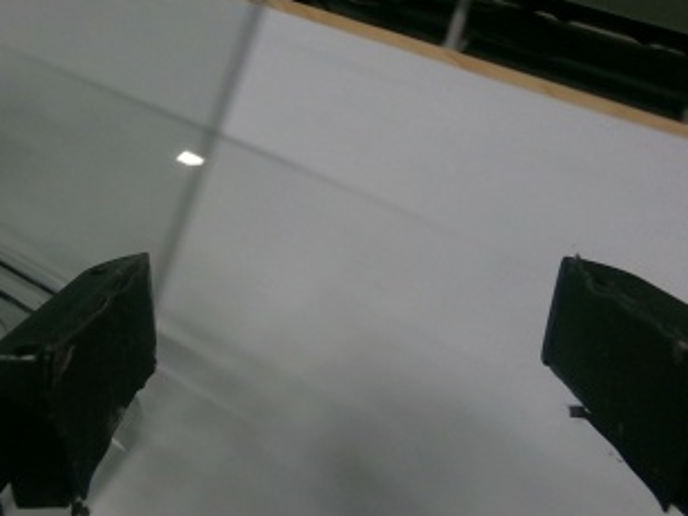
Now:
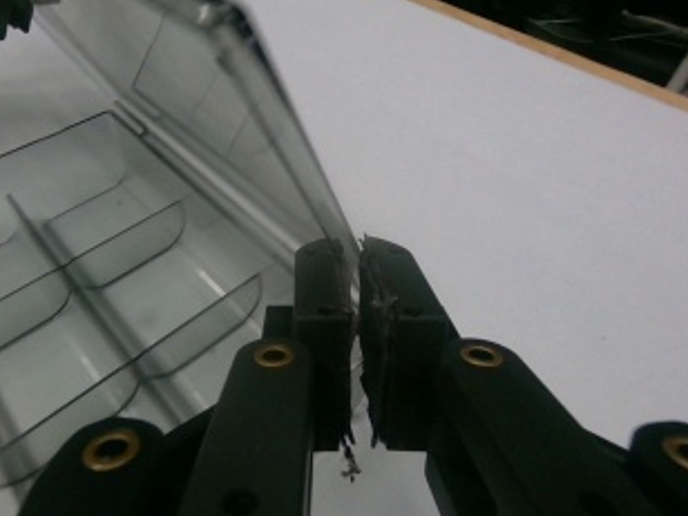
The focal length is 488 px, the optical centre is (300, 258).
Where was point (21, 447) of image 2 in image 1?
out of view
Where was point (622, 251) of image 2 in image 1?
[389, 199]
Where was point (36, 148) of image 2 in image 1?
out of view
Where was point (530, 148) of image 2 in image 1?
[299, 114]
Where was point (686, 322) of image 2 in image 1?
[448, 255]
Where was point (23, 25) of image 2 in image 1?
moved
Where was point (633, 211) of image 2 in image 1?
[396, 159]
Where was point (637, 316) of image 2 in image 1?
[408, 258]
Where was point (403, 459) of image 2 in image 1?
[196, 469]
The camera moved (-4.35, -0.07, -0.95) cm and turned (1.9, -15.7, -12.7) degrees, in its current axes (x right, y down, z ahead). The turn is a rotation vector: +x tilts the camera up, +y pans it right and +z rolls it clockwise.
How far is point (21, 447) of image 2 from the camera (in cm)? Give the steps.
In image 1: out of view, so can't triangulate
Estimated depth ≈ 17.7 cm
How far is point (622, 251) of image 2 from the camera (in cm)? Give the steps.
In image 1: (389, 199)
Lens distortion: small
With the camera's turn undone = (389, 199) rotated by (-1.9, 15.7, 12.7) degrees = (547, 249)
Disparity in x = 547 - 622 = -75 px
Pixels from centre = 547 - 300 = 247 px
Depth = (focal length * move right - pixels from centre * move ahead) / disparity = (488 * (-4.35) - 247 * (-0.95)) / (-75) = (-2122.8 - (-234.65)) / (-75) = -1888.15 / (-75) = 25.2 cm
